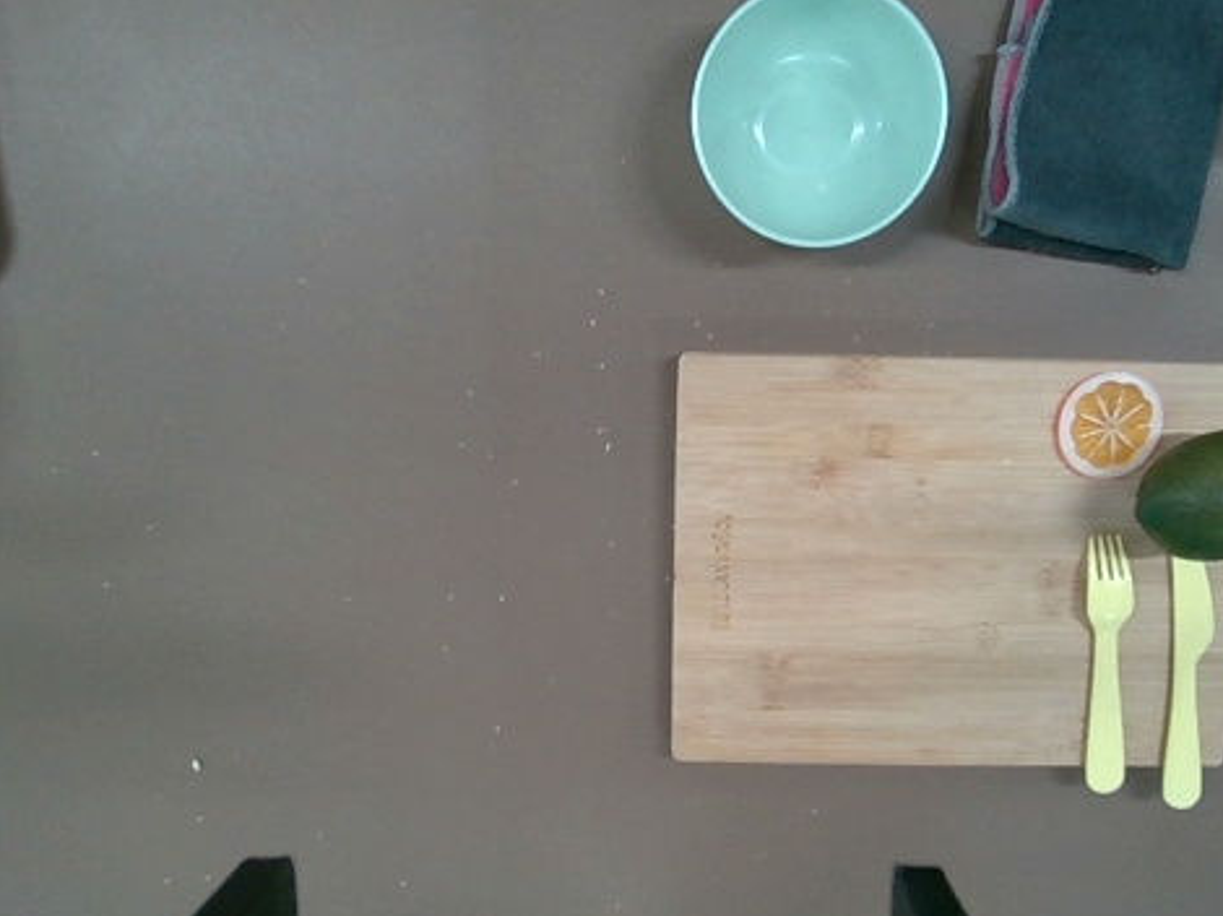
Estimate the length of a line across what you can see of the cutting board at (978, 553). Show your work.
Real size ≈ 23.5 cm
Edge pixels: (974, 763), (982, 360)
Size in pixels = sqrt((982 - 974)^2 + (763 - 360)^2) = 403 px
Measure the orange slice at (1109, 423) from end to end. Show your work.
Real size ≈ 5.6 cm
Edge pixels: (1109, 373), (1109, 477)
Size in pixels = 477 - 373 = 104 px
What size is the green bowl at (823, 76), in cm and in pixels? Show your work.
Real size ≈ 11.8 cm
Edge pixels: (727, 203), (915, 16)
Size in pixels = sqrt((915 - 727)^2 + (203 - 16)^2) = 265 px
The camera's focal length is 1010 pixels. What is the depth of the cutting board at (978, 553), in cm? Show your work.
Depth = focal length * real size / size in pixels = 1010 * 23.5 / 403 = 58.9 cm
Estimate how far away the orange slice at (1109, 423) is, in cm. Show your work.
Depth = focal length * real size / size in pixels = 1010 * 5.6 / 104 = 54.4 cm
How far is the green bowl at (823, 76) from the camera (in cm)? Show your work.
Depth = focal length * real size / size in pixels = 1010 * 11.8 / 265 = 45.0 cm
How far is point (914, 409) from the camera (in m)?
0.54
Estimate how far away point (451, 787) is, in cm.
61.6
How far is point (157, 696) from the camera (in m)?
0.60
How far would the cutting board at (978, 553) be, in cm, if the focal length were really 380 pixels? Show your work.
Depth = focal length * real size / size in pixels = 380 * 23.5 / 403 = 22.2 cm
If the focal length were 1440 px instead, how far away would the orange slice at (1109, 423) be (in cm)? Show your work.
Depth = focal length * real size / size in pixels = 1440 * 5.6 / 104 = 77.5 cm
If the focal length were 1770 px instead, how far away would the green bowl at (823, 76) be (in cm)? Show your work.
Depth = focal length * real size / size in pixels = 1770 * 11.8 / 265 = 78.8 cm
